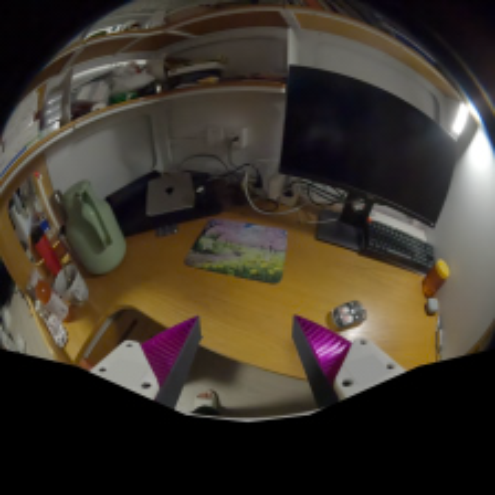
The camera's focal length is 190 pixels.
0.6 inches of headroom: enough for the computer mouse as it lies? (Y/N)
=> N
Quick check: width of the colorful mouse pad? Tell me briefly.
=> Best guess: 10.3 inches.
